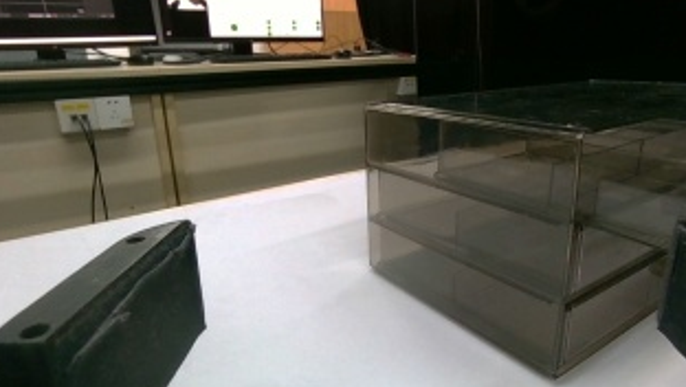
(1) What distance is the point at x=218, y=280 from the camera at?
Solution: 31.7 cm.
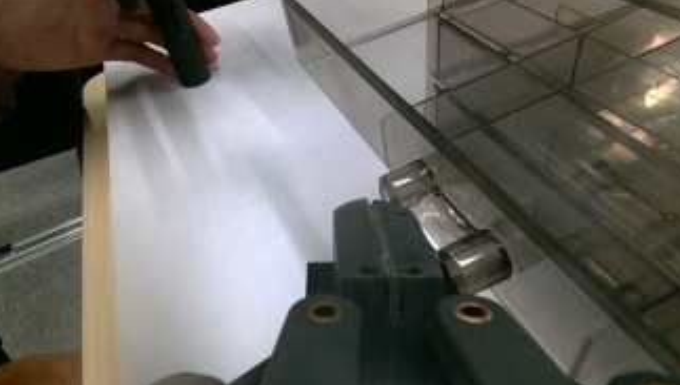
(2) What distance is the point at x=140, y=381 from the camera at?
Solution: 17.2 cm.
